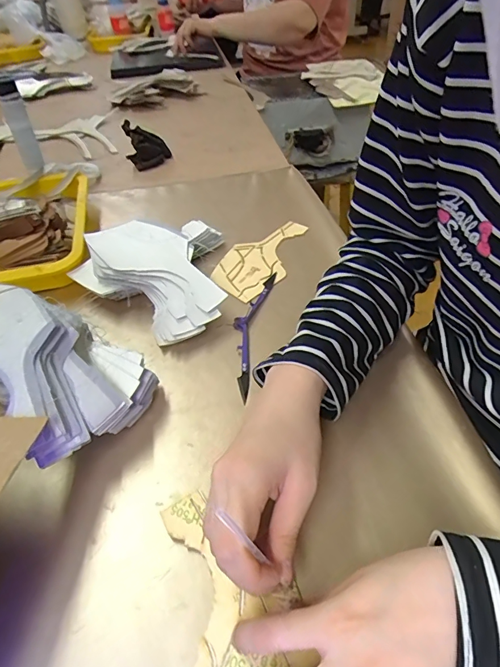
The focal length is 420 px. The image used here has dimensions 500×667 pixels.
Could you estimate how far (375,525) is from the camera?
312 mm

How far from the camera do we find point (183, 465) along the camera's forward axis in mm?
345

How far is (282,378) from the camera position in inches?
12.47

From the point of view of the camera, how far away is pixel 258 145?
82.1 cm

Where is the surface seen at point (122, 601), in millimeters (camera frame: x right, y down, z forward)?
(-85, 178, 278)

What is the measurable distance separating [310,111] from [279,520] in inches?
38.97

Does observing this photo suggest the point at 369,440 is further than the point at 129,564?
Yes

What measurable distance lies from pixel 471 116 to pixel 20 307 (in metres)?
0.35

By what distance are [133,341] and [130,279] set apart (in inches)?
2.60

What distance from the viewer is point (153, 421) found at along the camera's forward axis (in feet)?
1.22

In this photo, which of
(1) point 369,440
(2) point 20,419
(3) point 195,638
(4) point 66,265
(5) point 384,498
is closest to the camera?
(3) point 195,638

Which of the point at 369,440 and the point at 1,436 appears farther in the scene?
the point at 369,440

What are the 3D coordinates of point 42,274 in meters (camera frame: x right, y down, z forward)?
(-0.230, -0.066, 0.466)

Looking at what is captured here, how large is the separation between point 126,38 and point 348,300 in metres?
1.39

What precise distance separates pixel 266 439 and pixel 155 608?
135mm

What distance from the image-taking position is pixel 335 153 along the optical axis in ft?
3.55

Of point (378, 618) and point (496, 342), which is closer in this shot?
point (378, 618)

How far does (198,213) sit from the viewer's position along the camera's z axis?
0.61 m

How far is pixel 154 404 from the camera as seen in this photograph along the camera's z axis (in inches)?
14.97

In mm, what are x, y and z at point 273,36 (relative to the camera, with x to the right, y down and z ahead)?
(71, -893, 1263)

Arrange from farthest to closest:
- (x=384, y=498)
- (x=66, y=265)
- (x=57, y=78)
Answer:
1. (x=57, y=78)
2. (x=66, y=265)
3. (x=384, y=498)

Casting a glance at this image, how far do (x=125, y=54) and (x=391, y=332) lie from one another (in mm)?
1360

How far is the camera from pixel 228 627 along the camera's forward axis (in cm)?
26.3
